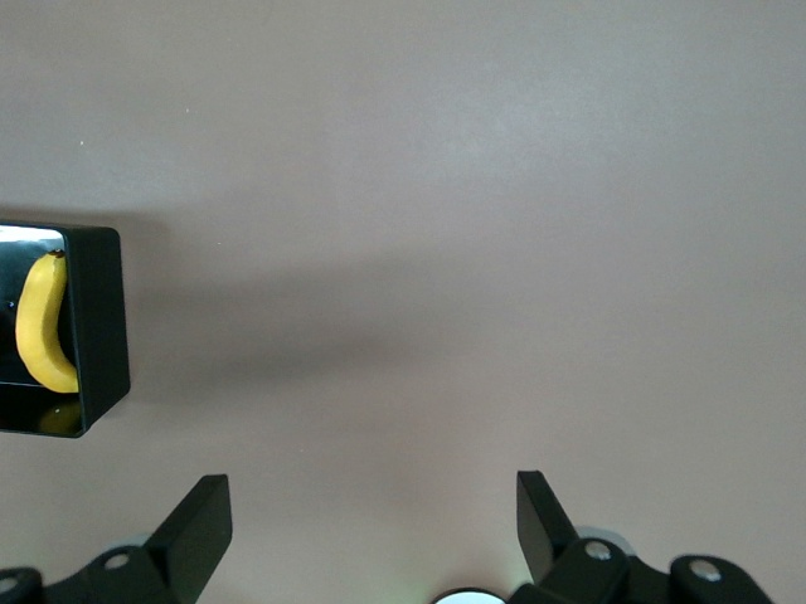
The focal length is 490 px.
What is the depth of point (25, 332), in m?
0.547
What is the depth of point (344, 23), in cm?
52.6
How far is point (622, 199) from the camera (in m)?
0.551
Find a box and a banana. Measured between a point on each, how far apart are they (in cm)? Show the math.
Box: at (93, 313), depth ≈ 56.2 cm
Banana: at (40, 351), depth ≈ 55.5 cm
Gap across the image ≈ 7.2 cm
Depth gap = 56.2 − 55.5 = 0.7 cm
Distance = √(gap across the image² + depth gap²) = √(7.2² + 0.7²) = 7.2 cm
